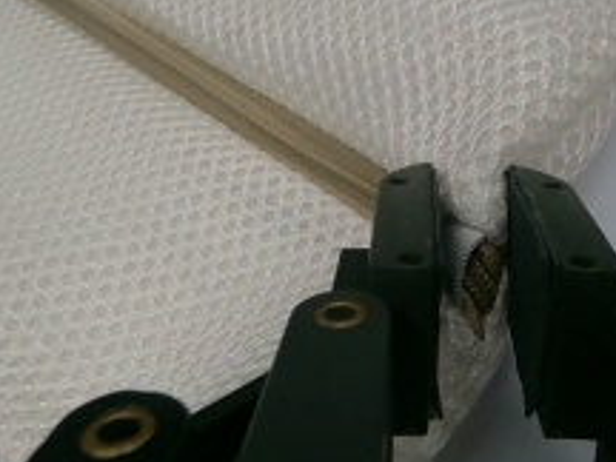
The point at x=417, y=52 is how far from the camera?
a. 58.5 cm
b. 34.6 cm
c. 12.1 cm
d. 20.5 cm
c. 12.1 cm
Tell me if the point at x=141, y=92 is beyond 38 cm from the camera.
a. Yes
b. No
b. No
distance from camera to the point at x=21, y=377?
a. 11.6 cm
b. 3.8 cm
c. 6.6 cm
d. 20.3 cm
a. 11.6 cm
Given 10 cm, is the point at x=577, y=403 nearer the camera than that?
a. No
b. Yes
b. Yes
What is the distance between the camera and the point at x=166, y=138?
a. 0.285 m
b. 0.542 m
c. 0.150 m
c. 0.150 m
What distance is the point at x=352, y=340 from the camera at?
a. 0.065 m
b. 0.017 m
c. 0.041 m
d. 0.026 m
a. 0.065 m
